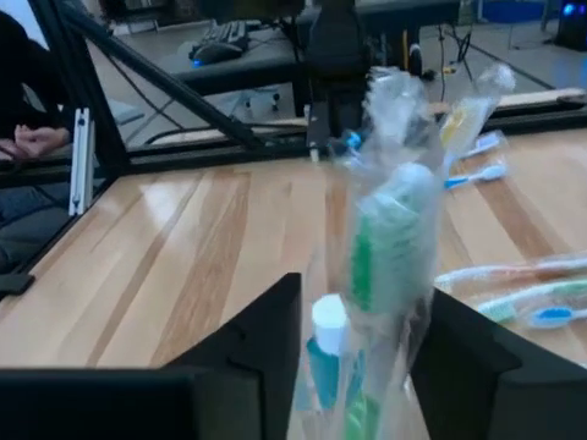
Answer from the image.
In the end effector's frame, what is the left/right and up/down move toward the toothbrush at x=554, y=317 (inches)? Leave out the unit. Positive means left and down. (-6.3, 4.1)
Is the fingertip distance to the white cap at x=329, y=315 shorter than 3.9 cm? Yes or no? no
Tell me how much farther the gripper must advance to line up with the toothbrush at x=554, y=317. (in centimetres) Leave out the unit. 14.0
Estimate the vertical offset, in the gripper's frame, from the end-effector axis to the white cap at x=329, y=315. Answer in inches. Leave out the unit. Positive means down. 1.9
